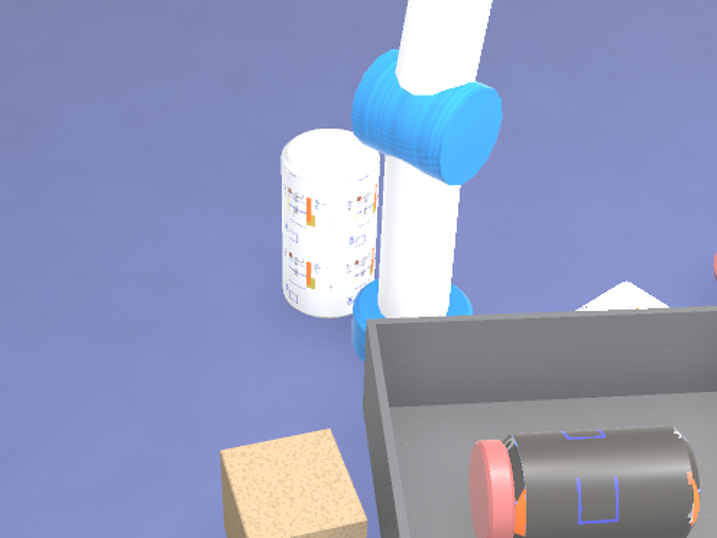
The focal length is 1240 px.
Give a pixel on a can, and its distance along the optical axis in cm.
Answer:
[328, 220], 83.0 cm

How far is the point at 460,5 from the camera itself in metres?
0.70

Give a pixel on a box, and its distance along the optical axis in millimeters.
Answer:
[298, 509], 657 millimeters

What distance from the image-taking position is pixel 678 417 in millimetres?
811

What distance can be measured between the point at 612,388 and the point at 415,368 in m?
0.14

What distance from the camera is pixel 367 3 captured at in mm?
1294

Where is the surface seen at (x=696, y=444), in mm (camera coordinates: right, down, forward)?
(219, 114, 791)

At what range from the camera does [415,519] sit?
0.73 metres

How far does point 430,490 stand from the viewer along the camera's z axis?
754 mm

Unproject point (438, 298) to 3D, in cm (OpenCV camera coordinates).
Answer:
(5.3, 2.0, 81.9)

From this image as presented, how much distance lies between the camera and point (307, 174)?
2.676 ft

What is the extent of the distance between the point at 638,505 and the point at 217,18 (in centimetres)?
75.1

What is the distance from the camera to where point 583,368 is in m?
0.81

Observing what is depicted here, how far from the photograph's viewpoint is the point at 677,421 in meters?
0.81
